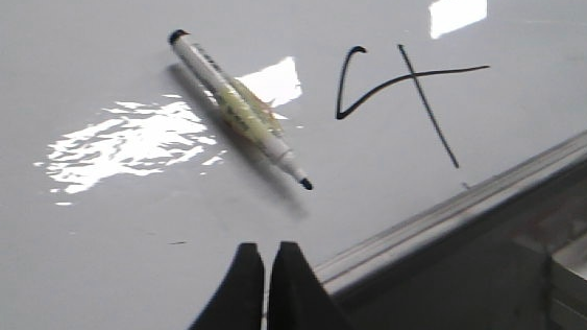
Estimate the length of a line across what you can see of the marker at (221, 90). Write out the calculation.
Physical size ≈ 10.5 cm
Opposite edges: (171, 45), (294, 156)
Size in pixels = √((294 − 171)² + (156 − 45)²) = 166 px
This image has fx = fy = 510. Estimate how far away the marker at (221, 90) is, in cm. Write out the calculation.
Distance = focal length × physical size / size in pixels = 510 × 10.5 / 166 = 32.3 cm
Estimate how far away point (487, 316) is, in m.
0.467
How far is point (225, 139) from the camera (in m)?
0.327
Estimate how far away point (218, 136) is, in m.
0.326
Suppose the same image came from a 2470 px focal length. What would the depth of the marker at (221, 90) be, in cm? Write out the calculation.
Distance = focal length × physical size / size in pixels = 2470 × 10.5 / 166 = 156.2 cm
